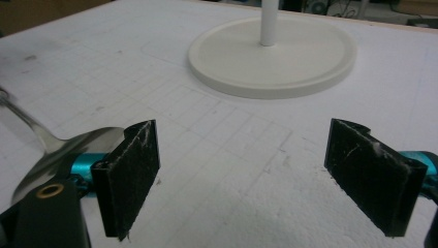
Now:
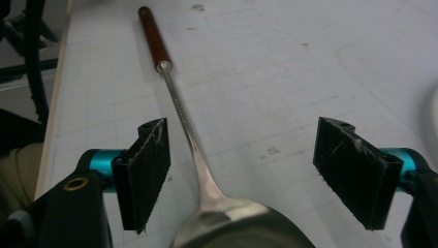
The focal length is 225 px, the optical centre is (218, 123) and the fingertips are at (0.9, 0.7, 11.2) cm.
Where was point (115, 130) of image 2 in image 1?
out of view
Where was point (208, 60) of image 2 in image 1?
[44, 84]
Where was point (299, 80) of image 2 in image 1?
[116, 70]
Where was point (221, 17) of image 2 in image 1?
[53, 57]
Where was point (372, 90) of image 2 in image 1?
[163, 58]
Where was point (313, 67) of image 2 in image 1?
[125, 60]
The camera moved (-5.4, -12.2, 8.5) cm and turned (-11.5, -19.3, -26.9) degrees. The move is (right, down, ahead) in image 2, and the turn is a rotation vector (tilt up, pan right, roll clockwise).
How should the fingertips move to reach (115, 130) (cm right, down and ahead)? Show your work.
In image 1: out of view, so can't triangulate
Estimated depth ≈ 18.4 cm
Right of the camera = (x − centre x) × depth ÷ focal length = (115 − 218) × 18.4 ÷ 225 = -8.4 cm
Down from the camera = (y − centre y) × depth ÷ focal length = (130 − 123) × 18.4 ÷ 225 = 0.6 cm
From the fingertips = (right, down, depth) − fingertips = (-8.4, 0.6, 18.4) − (0.9, 0.7, 11.2) = (-9.3, -0.1, 7.2) cm
Between the fingers? no
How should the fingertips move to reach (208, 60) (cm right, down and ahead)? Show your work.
In image 1: (44, 84)
Lens distortion: small
With the camera's turn undone = (44, 84) rotated by (11.5, 19.3, 26.9) degrees = (173, -7)
Disparity in y = -7 − 60 = -67 px
Pixels from centre = -7 − 123 = -130 px
Depth = (focal length × move down − pixels from centre × move ahead) ÷ disparity = (225 × (-12.2) − (-130) × 8.5) ÷ (-67) = (-2745 − (-1105)) ÷ (-67) = -1640 ÷ (-67) = 24.5 cm
Right of the camera = (x − centre x) × depth ÷ focal length = (208 − 218) × 24.5 ÷ 225 = -1.1 cm
Down from the camera = (y − centre y) × depth ÷ focal length = (60 − 123) × 24.5 ÷ 225 = -6.9 cm
From the fingertips = (right, down, depth) − fingertips = (-1.1, -6.9, 24.5) − (0.9, 0.7, 11.2) = (-2.0, -7.6, 13.3) cm
Between the fingers? no
